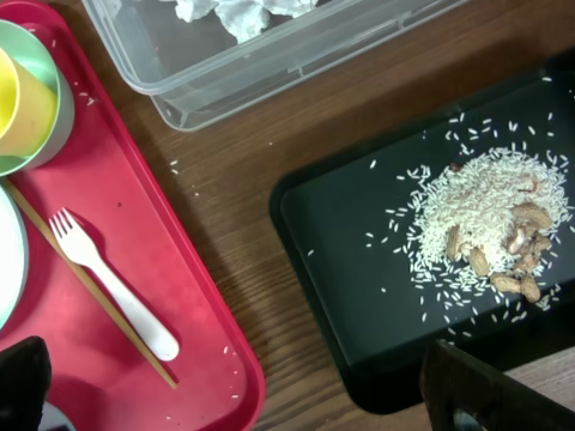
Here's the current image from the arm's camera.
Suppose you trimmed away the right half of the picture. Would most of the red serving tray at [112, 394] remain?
Yes
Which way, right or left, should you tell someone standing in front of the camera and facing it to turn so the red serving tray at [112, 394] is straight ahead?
Right
